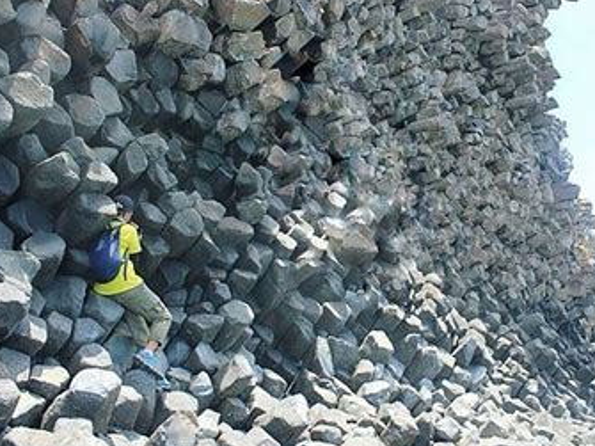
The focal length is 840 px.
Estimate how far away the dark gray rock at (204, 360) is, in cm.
659.8
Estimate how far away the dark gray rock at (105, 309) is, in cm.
598.4
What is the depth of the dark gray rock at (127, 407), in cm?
541.4
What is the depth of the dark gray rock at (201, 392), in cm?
632.8
